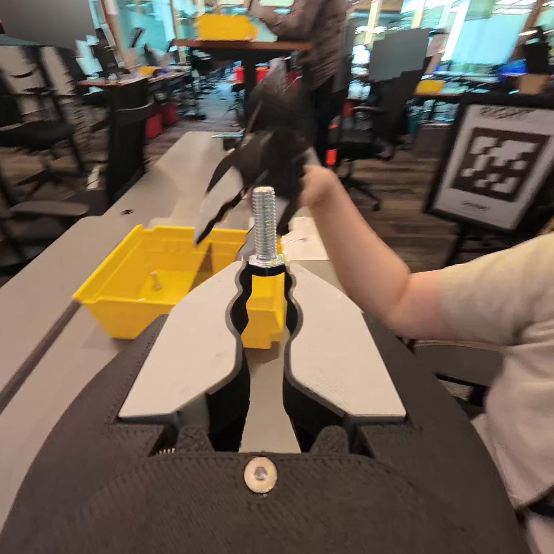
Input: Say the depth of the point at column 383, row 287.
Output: 410 mm
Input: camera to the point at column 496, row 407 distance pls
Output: 359 mm
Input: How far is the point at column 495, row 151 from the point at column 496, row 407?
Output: 609 mm
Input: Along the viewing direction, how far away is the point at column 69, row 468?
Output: 52 mm
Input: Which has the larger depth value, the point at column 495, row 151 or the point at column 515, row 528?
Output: the point at column 495, row 151
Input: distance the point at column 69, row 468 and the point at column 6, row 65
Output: 3737 mm
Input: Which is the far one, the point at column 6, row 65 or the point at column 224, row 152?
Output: the point at column 6, row 65
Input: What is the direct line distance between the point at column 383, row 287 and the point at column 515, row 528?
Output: 382 mm
